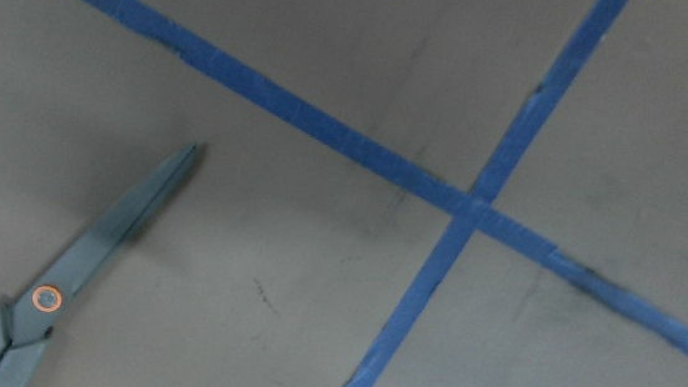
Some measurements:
**I'm about to grab the blade seen at (61, 280). How wide is it? Roughly is fine.**
13 millimetres

